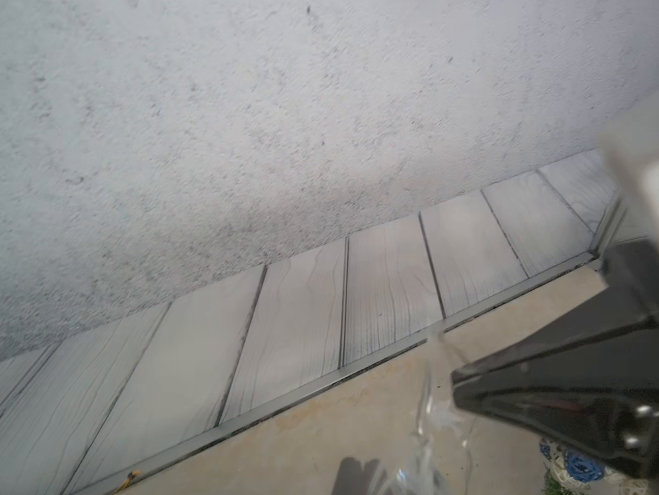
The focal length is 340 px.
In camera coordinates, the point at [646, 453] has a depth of 9.6cm.
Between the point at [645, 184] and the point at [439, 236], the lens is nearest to the point at [645, 184].
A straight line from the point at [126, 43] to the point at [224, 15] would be 8.1cm long.
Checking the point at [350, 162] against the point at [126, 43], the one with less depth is the point at [126, 43].
